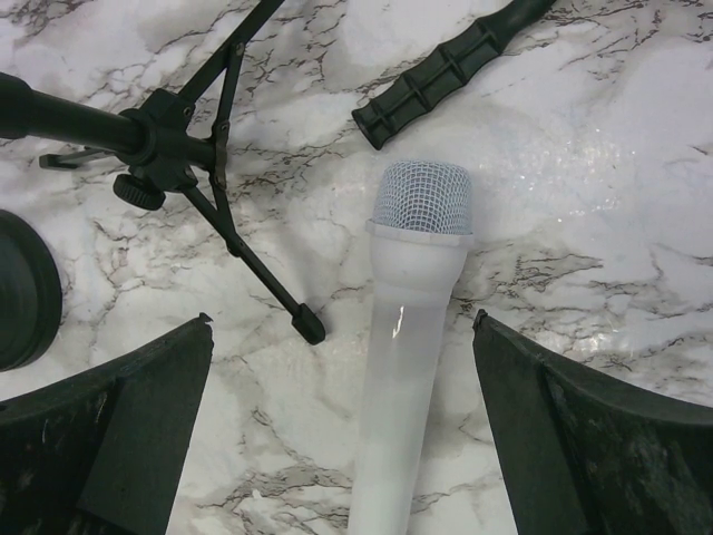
The surface at (272, 46) is at a depth of 23.1 cm.
Between the surface at (305, 56) and the surface at (172, 291), the one more in the foreground is the surface at (305, 56).
The surface at (308, 70) lies at roughly 22.9 cm from the camera.
The actual distance between the surface at (308, 70) and the surface at (305, 56) is close to 0.7 cm.
The nearer to the camera, of the surface at (155, 489) and the surface at (687, 232), is the surface at (155, 489).
The camera sees the surface at (664, 93) at a depth of 19.5 cm.
